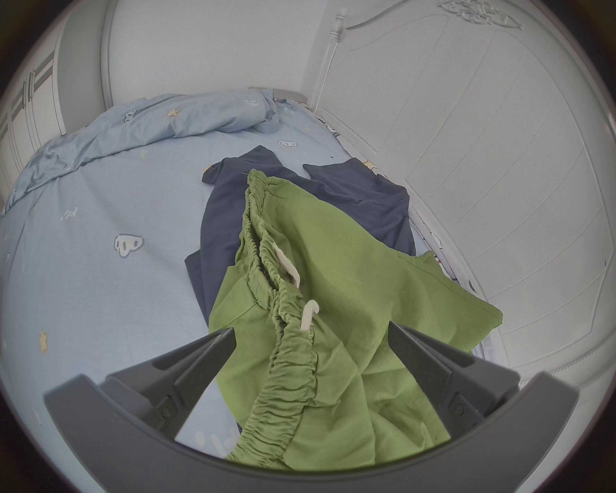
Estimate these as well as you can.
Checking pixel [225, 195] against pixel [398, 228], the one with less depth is pixel [225, 195].
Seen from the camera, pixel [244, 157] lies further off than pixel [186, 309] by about 16 centimeters.
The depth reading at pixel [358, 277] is 16 centimeters.
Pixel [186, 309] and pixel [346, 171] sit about 41 centimeters from each other.
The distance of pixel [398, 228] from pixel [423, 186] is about 16 centimeters.
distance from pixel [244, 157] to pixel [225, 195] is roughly 14 centimeters
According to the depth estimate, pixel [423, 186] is 32 centimeters from the camera.
